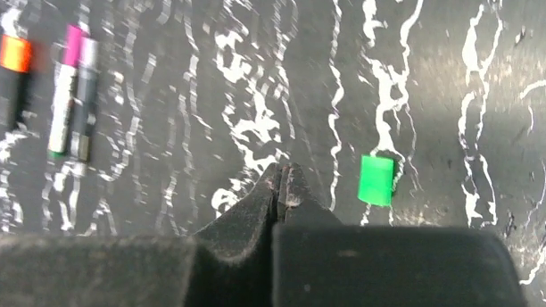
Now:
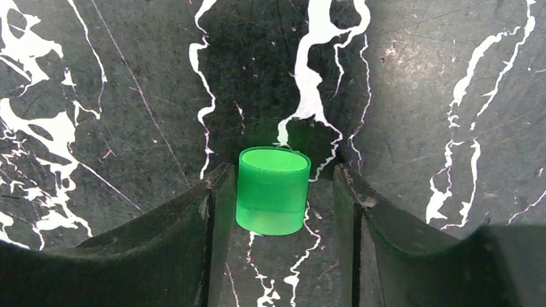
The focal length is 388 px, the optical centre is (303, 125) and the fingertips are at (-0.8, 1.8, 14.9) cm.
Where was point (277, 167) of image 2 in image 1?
[376, 164]
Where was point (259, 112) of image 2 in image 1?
[361, 149]
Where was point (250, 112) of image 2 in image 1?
[357, 149]
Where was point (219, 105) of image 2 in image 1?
[343, 146]
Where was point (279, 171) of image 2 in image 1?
[377, 166]
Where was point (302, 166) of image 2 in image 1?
[388, 164]
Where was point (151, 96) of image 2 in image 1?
[312, 144]
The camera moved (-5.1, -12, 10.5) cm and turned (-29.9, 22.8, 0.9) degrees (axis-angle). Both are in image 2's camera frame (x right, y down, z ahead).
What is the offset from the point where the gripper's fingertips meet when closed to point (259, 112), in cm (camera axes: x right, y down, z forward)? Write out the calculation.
Match in image 1: (361, 149)
Lens distortion: small
Corrected for the turn = (361, 149) rotated by (29.9, -22.8, -0.9) degrees = (196, -72)
Shift in y = -72 − 112 = -184 px
Pixels from centre = -72 − 125 = -197 px
Depth = (focal length × move down − pixels from centre × move ahead) ÷ shift = (388 × (-12) − (-197) × 10.5) ÷ (-184) = (-4656 − (-2068.5)) ÷ (-184) = -2587.5 ÷ (-184) = 14.1 cm
Right of the camera = (x − centre x) × depth ÷ focal length = (259 − 303) × 14.1 ÷ 388 = -1.6 cm
Down from the camera = (y − centre y) × depth ÷ focal length = (112 − 125) × 14.1 ÷ 388 = -0.5 cm
From the fingertips = (right, down, depth) − fingertips = (-1.6, -0.5, 14.1) − (-0.8, 1.8, 14.9) = (-0.8, -2.3, -0.8) cm
Is that point where the fingertips would close? no
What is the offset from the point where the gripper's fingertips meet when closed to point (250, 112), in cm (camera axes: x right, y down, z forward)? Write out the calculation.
Match in image 1: (357, 149)
Lens distortion: small
Corrected for the turn = (357, 149) rotated by (29.9, -22.8, -0.9) degrees = (192, -72)
Shift in y = -72 − 112 = -184 px
Pixels from centre = -72 − 125 = -197 px
Depth = (focal length × move down − pixels from centre × move ahead) ÷ shift = (388 × (-12) − (-197) × 10.5) ÷ (-184) = (-4656 − (-2068.5)) ÷ (-184) = -2587.5 ÷ (-184) = 14.1 cm
Right of the camera = (x − centre x) × depth ÷ focal length = (250 − 303) × 14.1 ÷ 388 = -1.9 cm
Down from the camera = (y − centre y) × depth ÷ focal length = (112 − 125) × 14.1 ÷ 388 = -0.5 cm
From the fingertips = (right, down, depth) − fingertips = (-1.9, -0.5, 14.1) − (-0.8, 1.8, 14.9) = (-1.1, -2.3, -0.8) cm
Is that point where the fingertips would close? no
